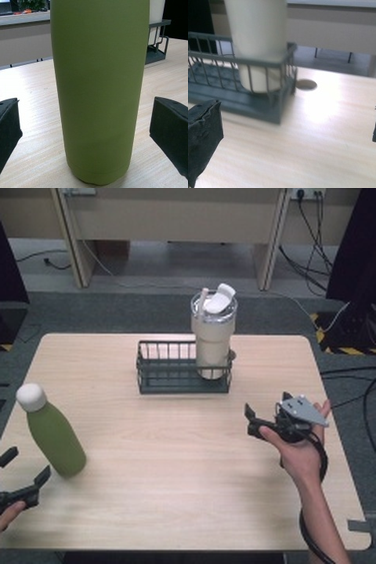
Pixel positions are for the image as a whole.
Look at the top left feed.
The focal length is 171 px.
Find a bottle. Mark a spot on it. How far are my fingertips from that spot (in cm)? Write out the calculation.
Where the fingertips would meet: pixel (86, 105), depth: about 11.4 cm
Bottle: pixel (99, 90), depth: about 11.9 cm
Ahead = object depth - fingertip depth = 11.9 - 11.4 = 0.5 cm
Right of the fingertips: about 1.0 cm
Down from the fingertips: about -1.0 cm
Straight-line distance = sqrt(ahead^2 + right^2 + down^2) = sqrt(0.5^2 + 1.0^2 + (-1.0)^2) = 1.5 cm
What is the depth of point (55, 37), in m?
0.117
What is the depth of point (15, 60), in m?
1.630
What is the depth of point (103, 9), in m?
0.094
